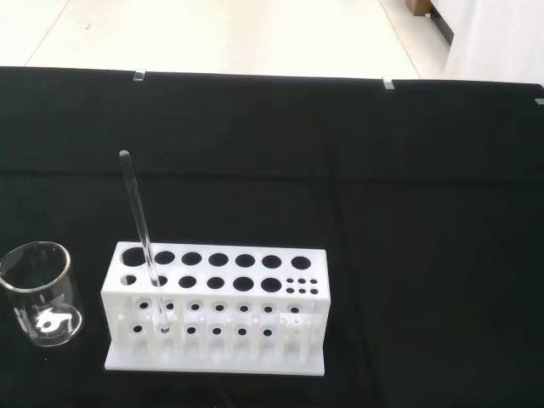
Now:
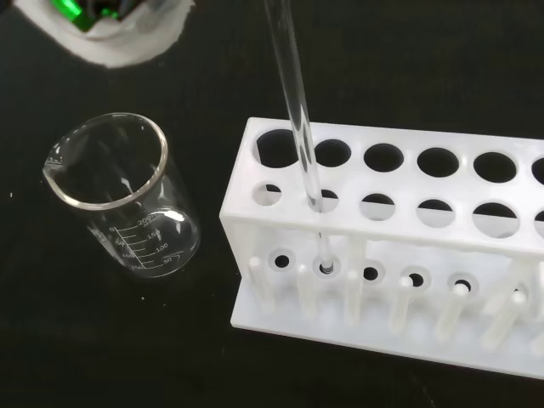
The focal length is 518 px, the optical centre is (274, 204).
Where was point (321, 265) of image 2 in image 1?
[162, 328]
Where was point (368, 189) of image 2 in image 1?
[183, 274]
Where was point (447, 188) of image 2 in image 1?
[222, 271]
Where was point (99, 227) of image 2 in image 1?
[22, 307]
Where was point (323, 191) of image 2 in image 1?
[159, 277]
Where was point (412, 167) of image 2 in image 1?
[205, 262]
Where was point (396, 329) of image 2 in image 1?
[204, 356]
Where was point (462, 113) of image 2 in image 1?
[245, 241]
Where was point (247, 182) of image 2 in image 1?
[117, 274]
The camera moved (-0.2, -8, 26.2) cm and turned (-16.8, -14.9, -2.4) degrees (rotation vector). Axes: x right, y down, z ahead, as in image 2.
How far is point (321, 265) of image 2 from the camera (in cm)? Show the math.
Same point in image 1: (162, 328)
Lens distortion: small
Corrected for the turn = (162, 328) rotated by (16.8, 14.9, 2.4) degrees = (299, 170)
Disparity in y = 170 - 265 = -95 px
Pixels from centre = 170 - 204 = -34 px
Depth = (focal length · move down - pixels from centre · move ahead) / disparity = (518 · (-8) - (-34) · 26.2) / (-95) = (-4144 - (-890.8)) / (-95) = -3253.2 / (-95) = 34.2 cm
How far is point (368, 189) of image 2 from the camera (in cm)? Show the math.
Same point in image 1: (183, 274)
Lens distortion: small
Corrected for the turn = (183, 274) rotated by (16.8, 14.9, 2.4) degrees = (320, 119)
Disparity in y = 119 - 189 = -70 px
Pixels from centre = 119 - 204 = -85 px
Depth = (focal length · move down - pixels from centre · move ahead) / disparity = (518 · (-8) - (-85) · 26.2) / (-70) = (-4144 - (-2227)) / (-70) = -1917 / (-70) = 27.4 cm
